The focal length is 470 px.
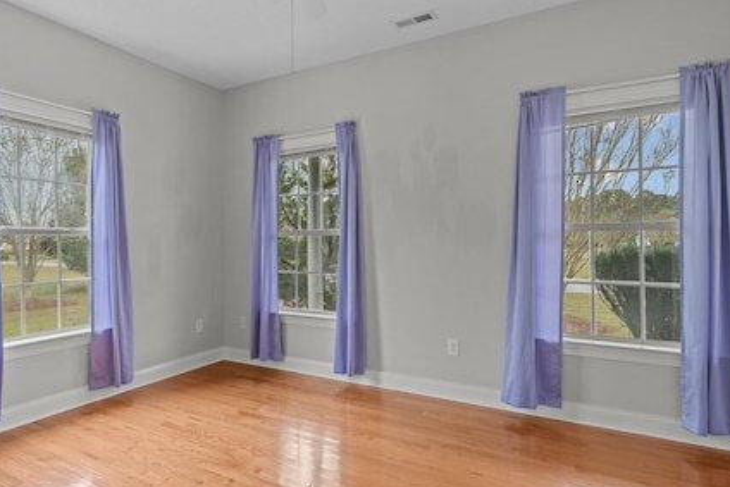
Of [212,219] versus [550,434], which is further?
[212,219]

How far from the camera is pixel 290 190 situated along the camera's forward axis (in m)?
4.64

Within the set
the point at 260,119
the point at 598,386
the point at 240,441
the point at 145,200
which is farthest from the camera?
the point at 260,119

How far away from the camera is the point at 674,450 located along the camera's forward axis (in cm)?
301

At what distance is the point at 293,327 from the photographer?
4495 millimetres

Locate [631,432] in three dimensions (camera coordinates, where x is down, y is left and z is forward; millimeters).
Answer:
(1206, -1651, 3235)

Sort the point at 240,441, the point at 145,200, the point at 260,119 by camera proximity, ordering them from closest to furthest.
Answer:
1. the point at 240,441
2. the point at 145,200
3. the point at 260,119

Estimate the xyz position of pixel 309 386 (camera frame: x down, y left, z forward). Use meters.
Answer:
(1.23, 0.50, 4.02)

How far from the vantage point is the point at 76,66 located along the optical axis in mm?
3379

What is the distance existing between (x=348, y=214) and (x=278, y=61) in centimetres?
153

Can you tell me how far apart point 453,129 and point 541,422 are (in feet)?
7.23

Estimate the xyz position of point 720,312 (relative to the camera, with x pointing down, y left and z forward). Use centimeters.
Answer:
(40, -199, 299)

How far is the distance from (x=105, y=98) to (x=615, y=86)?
371cm

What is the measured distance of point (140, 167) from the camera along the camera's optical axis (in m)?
3.91

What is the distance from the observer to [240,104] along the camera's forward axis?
189 inches

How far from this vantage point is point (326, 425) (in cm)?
314

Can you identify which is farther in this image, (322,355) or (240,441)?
(322,355)

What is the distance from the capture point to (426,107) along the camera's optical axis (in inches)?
154

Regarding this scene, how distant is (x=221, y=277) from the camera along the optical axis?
15.9 ft

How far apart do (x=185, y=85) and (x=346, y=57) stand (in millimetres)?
1587

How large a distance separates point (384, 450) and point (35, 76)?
3.44 m

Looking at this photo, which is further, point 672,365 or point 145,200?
point 145,200

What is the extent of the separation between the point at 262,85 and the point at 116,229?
2.09 m
